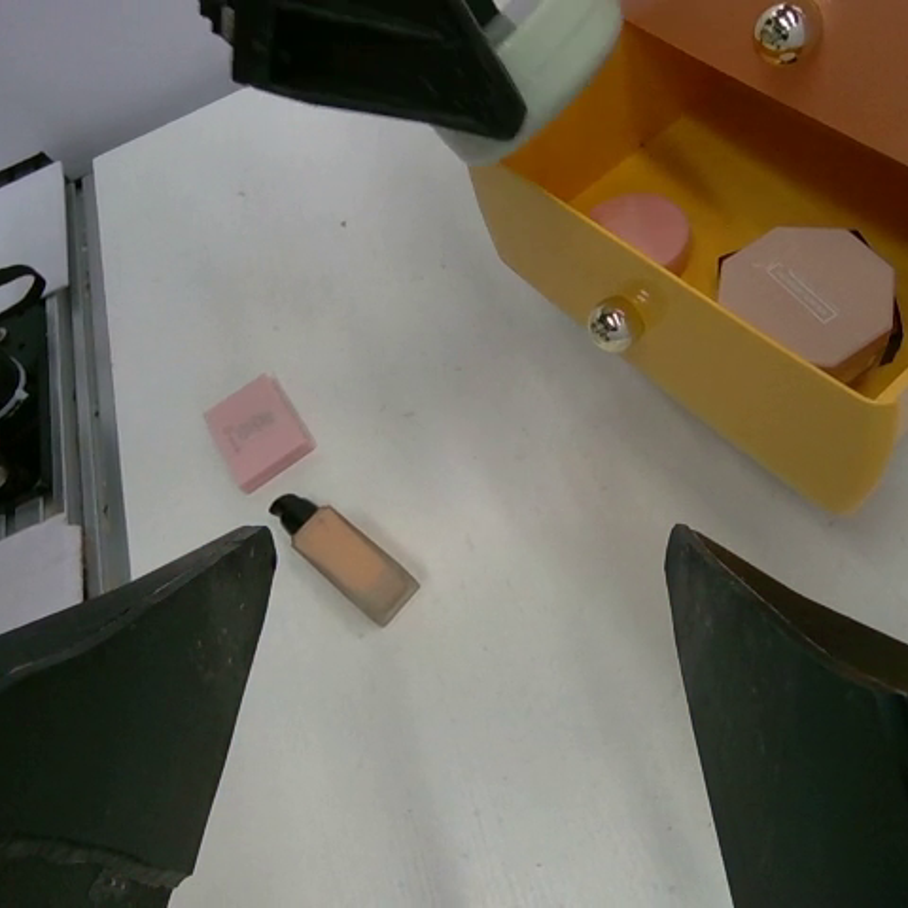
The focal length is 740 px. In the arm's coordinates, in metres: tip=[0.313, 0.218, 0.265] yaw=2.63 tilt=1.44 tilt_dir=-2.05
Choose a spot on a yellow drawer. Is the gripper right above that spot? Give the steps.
Yellow drawer: at (661, 123)
Going straight down, the gripper lands at: (591, 764)
Gap right in the image: about 0.068 m
Gap up in the image: about 0.304 m
Image right, in the arm's axes = (cos(yaw), sin(yaw)) = (cos(2.63), sin(2.63)) = (-0.872, 0.490)
Image up, in the arm's axes = (-sin(yaw), cos(yaw)) = (-0.490, -0.872)
Move = gap right * image right + gap up * image up = 0.068 * (-0.872, 0.490) + 0.304 * (-0.490, -0.872) = (-0.208, -0.232) m
New position = tip + move = (0.313, 0.218) + (-0.208, -0.232) = (0.105, -0.014) m
Length of the move = sqrt((-0.208)^2 + (-0.232)^2) = 0.312 m
Lined up (within 0.02 m)? 0.312 >= 0.02, so no
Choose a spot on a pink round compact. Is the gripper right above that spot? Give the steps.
Pink round compact: at (640, 218)
Going straight down, the gripper lands at: (591, 764)
Gap right in the image: about 0.049 m
Gap up in the image: about 0.225 m
Image right, in the arm's axes = (cos(yaw), sin(yaw)) = (cos(2.63), sin(2.63)) = (-0.872, 0.490)
Image up, in the arm's axes = (-sin(yaw), cos(yaw)) = (-0.490, -0.872)
Move = gap right * image right + gap up * image up = 0.049 * (-0.872, 0.490) + 0.225 * (-0.490, -0.872) = (-0.153, -0.172) m
New position = tip + move = (0.313, 0.218) + (-0.153, -0.172) = (0.160, 0.046) m
Length of the move = sqrt((-0.153)^2 + (-0.172)^2) = 0.230 m
Lined up (within 0.02 m)? 0.230 >= 0.02, so no
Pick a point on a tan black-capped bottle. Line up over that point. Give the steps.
Tan black-capped bottle: at (341, 553)
Going straight down, the gripper lands at: (591, 764)
Gap right in the image: about -0.127 m
Gap up in the image: about 0.108 m
Image right, in the arm's axes = (cos(yaw), sin(yaw)) = (cos(2.63), sin(2.63)) = (-0.872, 0.490)
Image up, in the arm's axes = (-sin(yaw), cos(yaw)) = (-0.490, -0.872)
Move = gap right * image right + gap up * image up = -0.127 * (-0.872, 0.490) + 0.108 * (-0.490, -0.872) = (0.058, -0.156) m
New position = tip + move = (0.313, 0.218) + (0.058, -0.156) = (0.371, 0.062) m
Length of the move = sqrt(0.058^2 + (-0.156)^2) = 0.166 m
Already lined up (within 0.02 m)? 0.166 >= 0.02, so no
